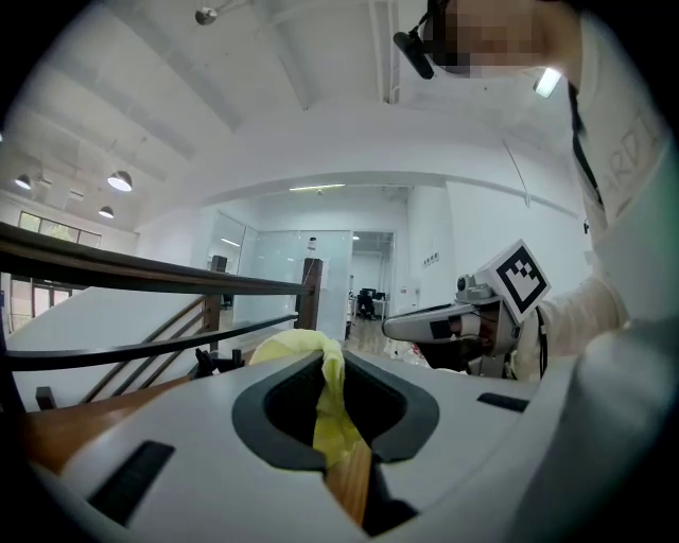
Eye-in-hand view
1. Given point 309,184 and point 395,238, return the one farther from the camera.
Point 395,238
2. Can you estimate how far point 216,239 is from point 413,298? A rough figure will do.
About 3.9m
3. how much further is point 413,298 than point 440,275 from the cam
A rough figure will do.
About 0.7m
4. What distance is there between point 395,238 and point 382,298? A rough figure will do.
About 3.1m
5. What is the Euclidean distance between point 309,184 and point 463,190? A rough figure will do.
About 1.6m
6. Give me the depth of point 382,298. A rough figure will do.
About 5.7m
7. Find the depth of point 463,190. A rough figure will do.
About 1.2m
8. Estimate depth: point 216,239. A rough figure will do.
About 2.9m
